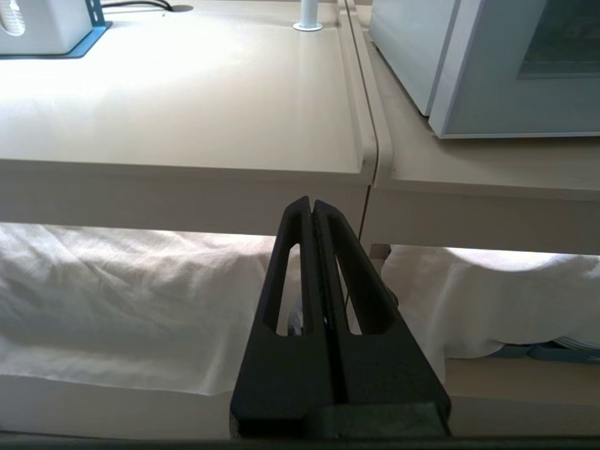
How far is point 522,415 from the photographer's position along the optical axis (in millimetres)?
824

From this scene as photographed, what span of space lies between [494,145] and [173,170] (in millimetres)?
366

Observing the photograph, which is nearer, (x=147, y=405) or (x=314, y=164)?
(x=314, y=164)

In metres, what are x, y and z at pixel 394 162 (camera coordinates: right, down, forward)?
(0.101, -0.068, 0.454)

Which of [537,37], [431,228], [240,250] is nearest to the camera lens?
[537,37]

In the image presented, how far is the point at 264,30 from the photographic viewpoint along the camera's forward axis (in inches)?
30.60

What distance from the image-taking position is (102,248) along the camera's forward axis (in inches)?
29.96

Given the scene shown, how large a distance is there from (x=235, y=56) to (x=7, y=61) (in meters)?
0.363

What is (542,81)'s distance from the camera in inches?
17.22

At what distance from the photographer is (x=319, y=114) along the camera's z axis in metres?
0.522

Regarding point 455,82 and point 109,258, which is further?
point 109,258

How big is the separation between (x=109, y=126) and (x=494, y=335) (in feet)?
2.402

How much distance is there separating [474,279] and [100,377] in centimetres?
71.6

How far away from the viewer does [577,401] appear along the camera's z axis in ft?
2.575

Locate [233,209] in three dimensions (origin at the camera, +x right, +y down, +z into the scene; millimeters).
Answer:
(-77, -18, 465)

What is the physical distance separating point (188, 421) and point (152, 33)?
81.6cm

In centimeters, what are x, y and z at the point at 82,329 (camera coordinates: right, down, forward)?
(-42.7, 20.4, 77.5)

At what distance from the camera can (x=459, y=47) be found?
0.413 meters

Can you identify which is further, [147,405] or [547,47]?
[147,405]

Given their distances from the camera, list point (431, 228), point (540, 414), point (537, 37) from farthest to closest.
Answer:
1. point (540, 414)
2. point (431, 228)
3. point (537, 37)

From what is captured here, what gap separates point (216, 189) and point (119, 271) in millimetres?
403

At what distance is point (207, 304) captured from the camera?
740 mm

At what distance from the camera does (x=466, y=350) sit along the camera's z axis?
80.1 centimetres
